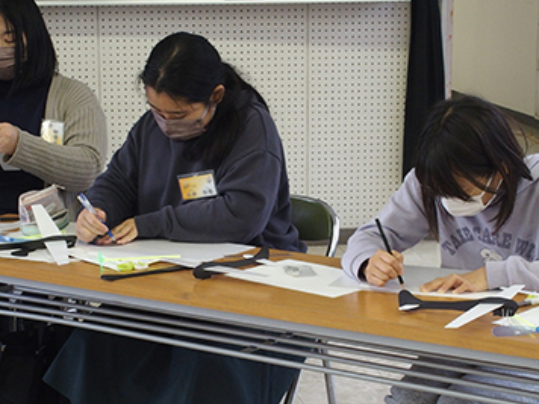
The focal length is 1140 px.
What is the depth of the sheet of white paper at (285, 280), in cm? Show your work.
Endpoints: (233, 269), (354, 292)
True size ≈ 25.6 cm
Size in the image = √((354 - 233)² + (292 - 269)²) = 123 px
Distance = focal length · true size / size in the image = 1140 · 25.6 / 123 = 237.3 cm
